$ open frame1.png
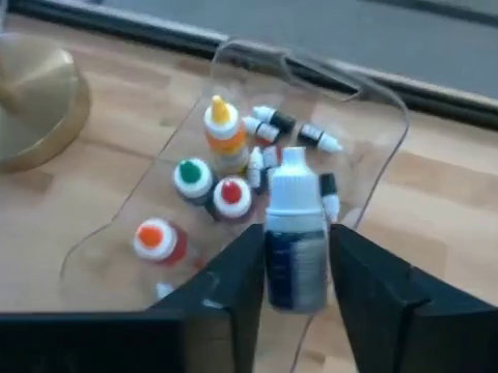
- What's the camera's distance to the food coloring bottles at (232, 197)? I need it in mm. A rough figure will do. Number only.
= 250
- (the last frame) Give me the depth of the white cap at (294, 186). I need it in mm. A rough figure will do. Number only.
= 95
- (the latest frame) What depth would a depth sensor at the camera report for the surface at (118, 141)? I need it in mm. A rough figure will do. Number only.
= 385
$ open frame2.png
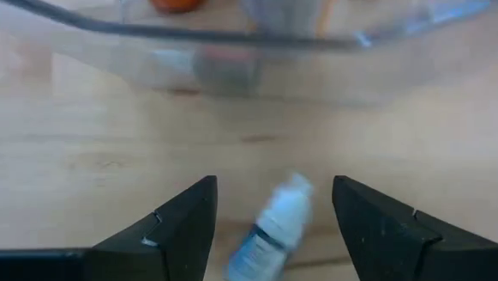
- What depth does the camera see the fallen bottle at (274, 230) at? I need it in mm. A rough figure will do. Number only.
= 111
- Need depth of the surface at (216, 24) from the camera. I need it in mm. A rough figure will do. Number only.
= 130
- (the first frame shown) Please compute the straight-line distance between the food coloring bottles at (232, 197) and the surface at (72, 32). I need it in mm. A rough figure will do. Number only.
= 349
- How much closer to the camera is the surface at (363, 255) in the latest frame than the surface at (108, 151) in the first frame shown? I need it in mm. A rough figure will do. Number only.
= 299
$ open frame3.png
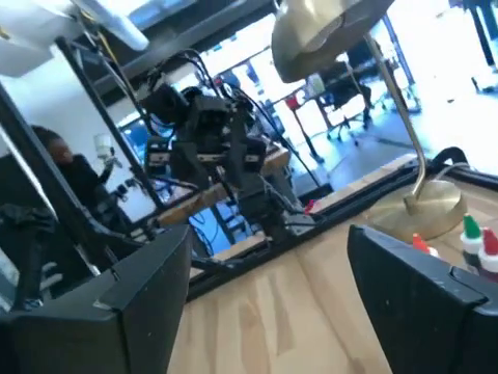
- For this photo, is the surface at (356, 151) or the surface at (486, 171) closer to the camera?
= surface at (486, 171)
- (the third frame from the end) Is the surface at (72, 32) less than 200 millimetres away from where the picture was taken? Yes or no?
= no
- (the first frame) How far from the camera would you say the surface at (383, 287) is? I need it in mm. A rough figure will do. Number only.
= 65
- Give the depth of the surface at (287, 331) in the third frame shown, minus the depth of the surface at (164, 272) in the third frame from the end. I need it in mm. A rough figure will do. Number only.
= 169
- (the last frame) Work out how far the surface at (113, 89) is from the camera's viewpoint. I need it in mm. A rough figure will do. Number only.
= 3191
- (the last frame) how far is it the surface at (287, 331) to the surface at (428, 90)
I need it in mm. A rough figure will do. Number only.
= 4542
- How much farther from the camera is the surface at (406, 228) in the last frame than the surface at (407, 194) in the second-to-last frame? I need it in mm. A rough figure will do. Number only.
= 437
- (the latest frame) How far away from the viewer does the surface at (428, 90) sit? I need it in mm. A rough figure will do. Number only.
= 4223
